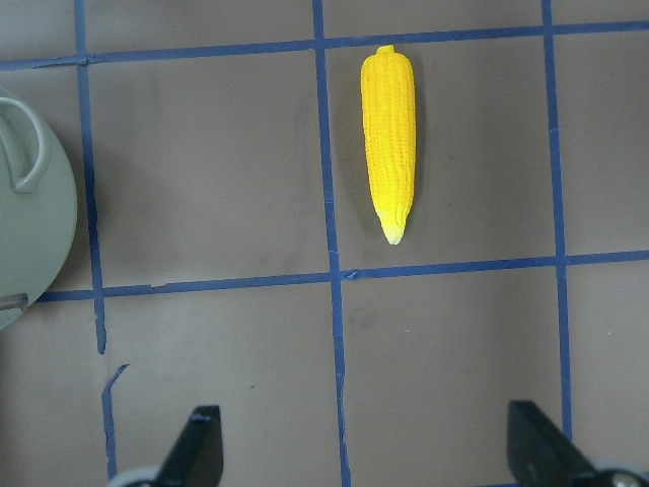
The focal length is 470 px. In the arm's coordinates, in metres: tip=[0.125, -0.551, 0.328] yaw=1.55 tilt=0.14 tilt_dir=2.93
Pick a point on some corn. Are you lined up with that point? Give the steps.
Corn: at (386, 71)
Where the gripper would land: (333, 311)
Offset right in the image ≈ 0.053 m
Offset up in the image ≈ 0.228 m
Image right, in the arm's axes = (cos(yaw), sin(yaw)) = (cos(1.55), sin(1.55)) = (0.021, 1.000)
Image up, in the arm's axes = (-sin(yaw), cos(yaw)) = (-1.000, 0.021)
Move = offset right × image right + offset up × image up = 0.053 × (0.021, 1.000) + 0.228 × (-1.000, 0.021) = (-0.227, 0.058) m
Goal = tip + move = (0.125, -0.551) + (-0.227, 0.058) = (-0.102, -0.493) m
Distance to move = √((-0.227)² + 0.058²) = 0.234 m
Lined up (within 0.02 m)? 0.234 ≥ 0.02, so no
